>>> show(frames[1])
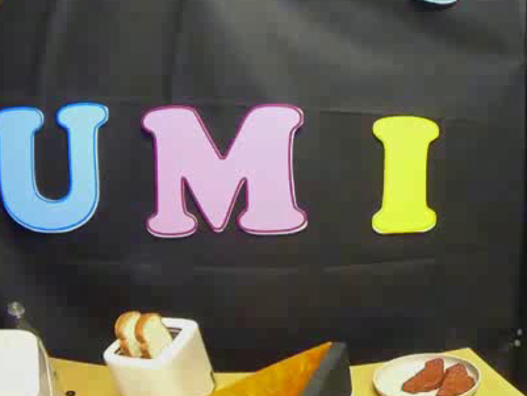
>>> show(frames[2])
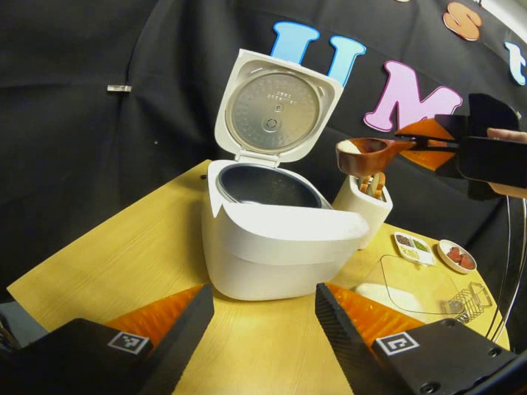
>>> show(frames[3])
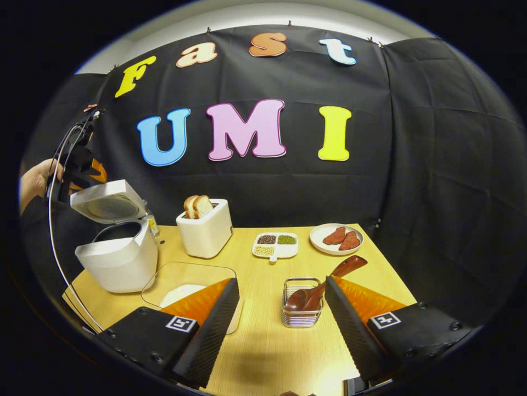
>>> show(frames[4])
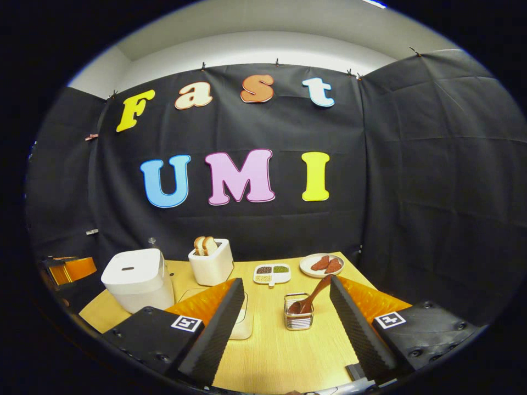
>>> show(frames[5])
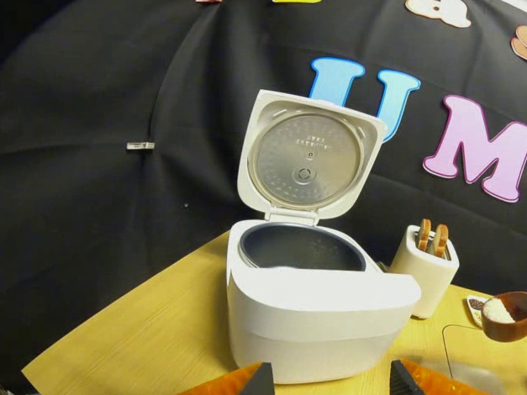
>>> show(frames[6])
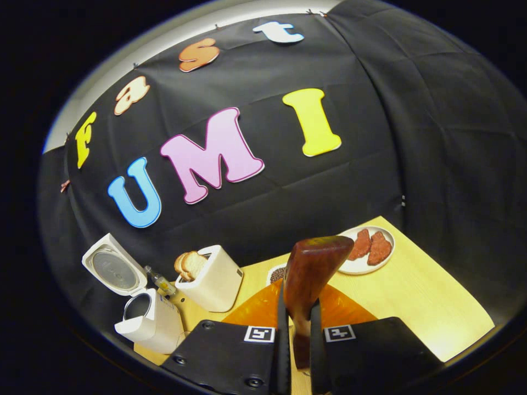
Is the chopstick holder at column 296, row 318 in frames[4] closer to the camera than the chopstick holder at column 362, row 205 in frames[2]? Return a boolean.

true

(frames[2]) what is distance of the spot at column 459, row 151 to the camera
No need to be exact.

0.20 m

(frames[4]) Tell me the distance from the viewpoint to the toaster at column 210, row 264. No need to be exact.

0.60 m

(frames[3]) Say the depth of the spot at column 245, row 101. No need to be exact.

0.71 m

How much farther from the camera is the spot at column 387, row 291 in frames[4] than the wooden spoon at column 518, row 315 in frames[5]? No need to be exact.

0.52 m

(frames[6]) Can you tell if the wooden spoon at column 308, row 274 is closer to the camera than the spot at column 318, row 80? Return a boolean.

true

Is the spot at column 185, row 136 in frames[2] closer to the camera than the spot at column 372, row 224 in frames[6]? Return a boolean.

false

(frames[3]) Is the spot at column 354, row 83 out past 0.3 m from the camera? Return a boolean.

true

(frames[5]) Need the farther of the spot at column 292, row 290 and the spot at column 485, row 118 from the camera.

the spot at column 485, row 118

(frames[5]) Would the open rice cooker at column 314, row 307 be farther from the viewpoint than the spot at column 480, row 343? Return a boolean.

false

